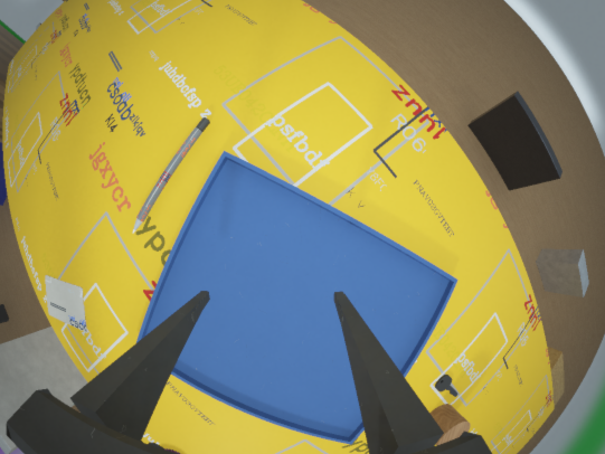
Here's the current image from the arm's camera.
Q1. distance from camera to the key seen at <445, 385> (meters)?
A1. 0.199

Q2. Kindly provide the distance between the key seen at <445, 385> and the tray seen at <286, 301>. (in meters)
A2. 0.212

Q3. Depth of the cylinder seen at <450, 423> from the viewer (meters)?
A3. 0.166

